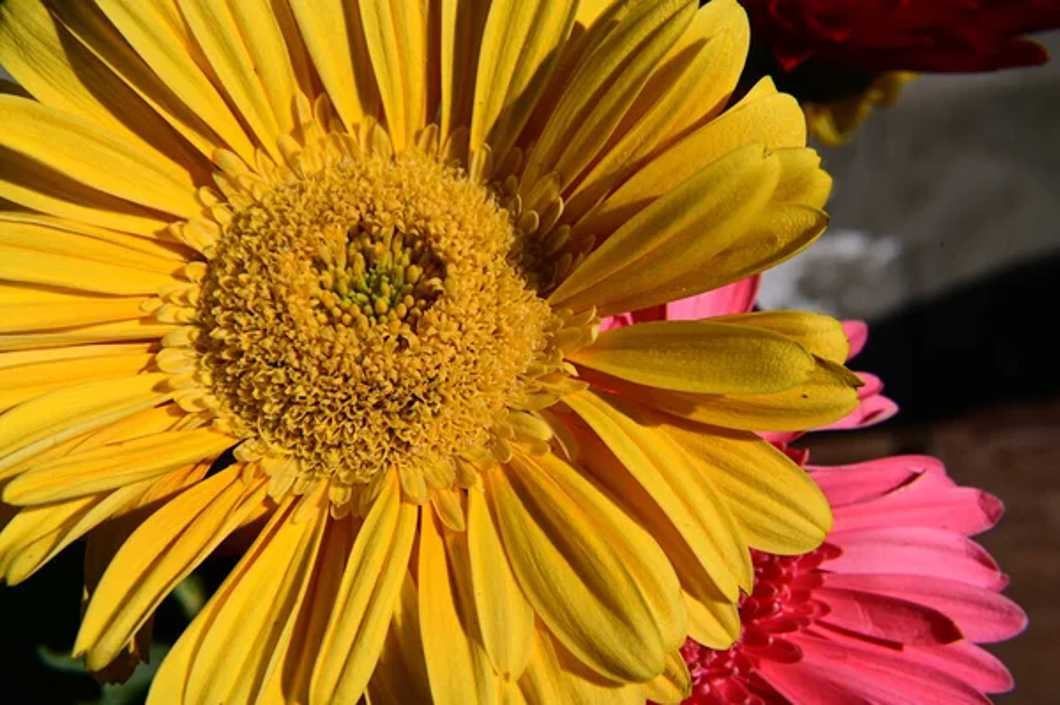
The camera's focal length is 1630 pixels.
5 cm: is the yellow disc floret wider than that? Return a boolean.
false
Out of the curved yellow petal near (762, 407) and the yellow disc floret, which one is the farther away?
yellow disc floret
